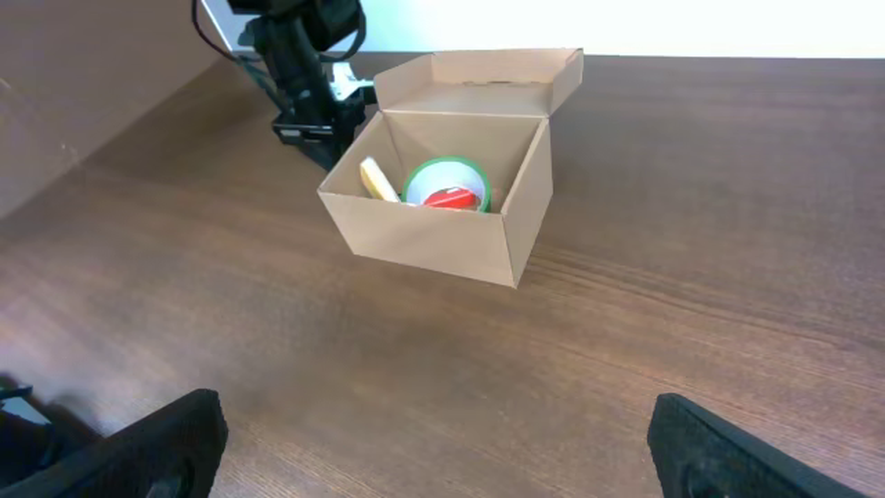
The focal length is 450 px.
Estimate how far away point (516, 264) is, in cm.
41.8
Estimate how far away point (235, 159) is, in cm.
71.3
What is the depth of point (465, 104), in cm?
49.0
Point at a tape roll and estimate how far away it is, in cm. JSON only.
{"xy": [450, 172], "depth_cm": 46.9}
